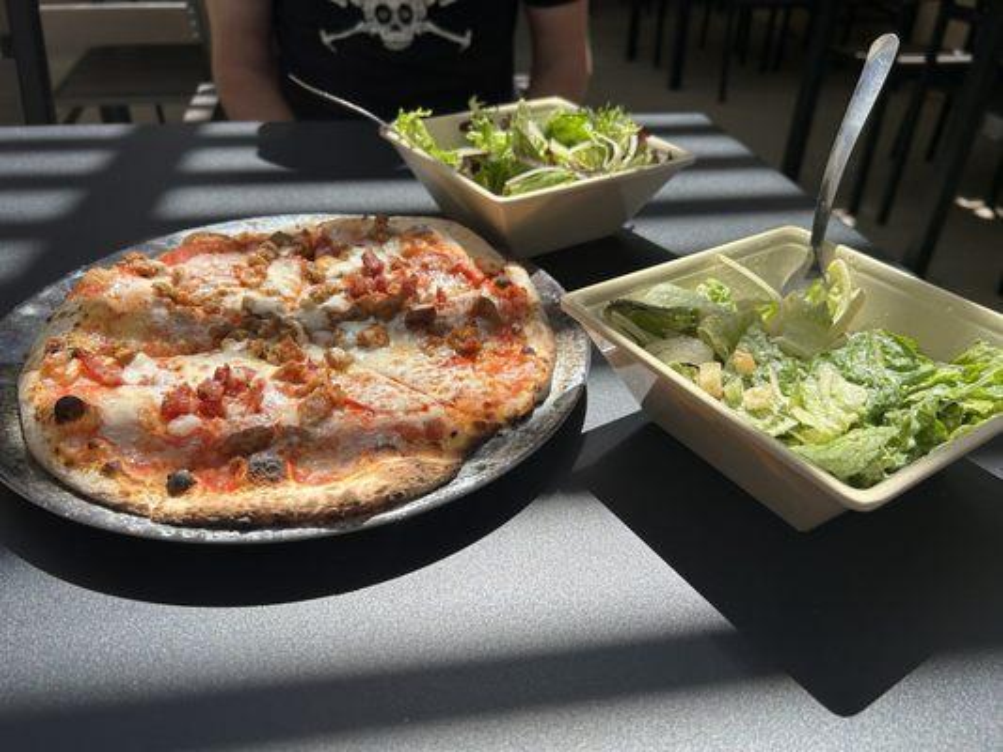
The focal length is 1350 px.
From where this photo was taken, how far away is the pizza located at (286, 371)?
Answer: Roughly 29.5 inches.
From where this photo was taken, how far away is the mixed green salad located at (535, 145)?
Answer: Roughly 36.8 inches.
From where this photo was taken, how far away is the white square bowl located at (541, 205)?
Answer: Roughly 33.6 inches.
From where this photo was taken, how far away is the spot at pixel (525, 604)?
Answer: Roughly 25.4 inches.
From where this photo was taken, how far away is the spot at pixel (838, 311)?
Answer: Roughly 29.6 inches.
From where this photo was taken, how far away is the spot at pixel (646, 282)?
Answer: Roughly 29.5 inches.
